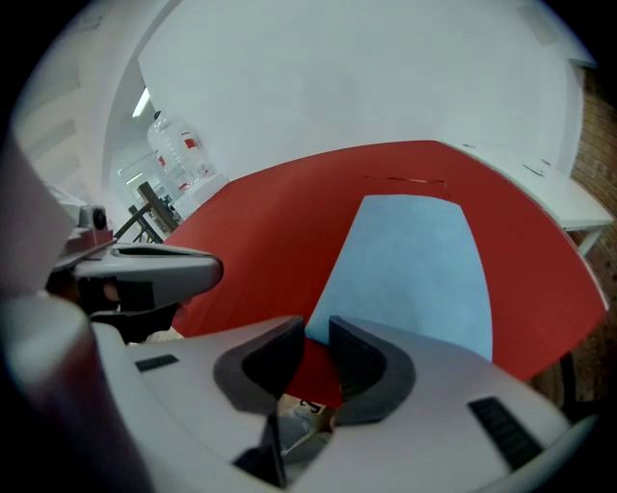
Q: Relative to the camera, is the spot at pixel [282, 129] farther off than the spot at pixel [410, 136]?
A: Yes.
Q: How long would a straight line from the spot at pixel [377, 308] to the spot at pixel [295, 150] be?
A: About 767 mm.
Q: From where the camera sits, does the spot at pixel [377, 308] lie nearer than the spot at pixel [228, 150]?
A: Yes.
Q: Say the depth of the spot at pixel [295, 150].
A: About 648 mm.
